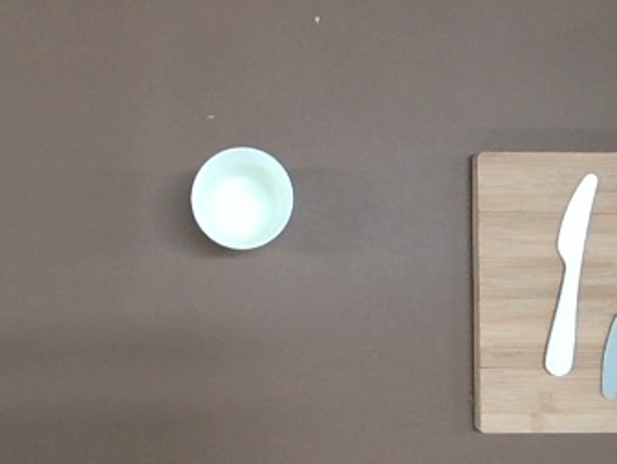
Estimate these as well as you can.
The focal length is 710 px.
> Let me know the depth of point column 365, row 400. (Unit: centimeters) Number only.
60.7
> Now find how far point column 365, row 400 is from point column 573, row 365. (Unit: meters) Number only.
0.179
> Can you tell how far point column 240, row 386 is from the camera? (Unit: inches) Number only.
23.7
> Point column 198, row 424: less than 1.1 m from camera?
Yes.
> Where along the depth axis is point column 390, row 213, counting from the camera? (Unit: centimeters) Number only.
61.7
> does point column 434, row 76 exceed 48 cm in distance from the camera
Yes.
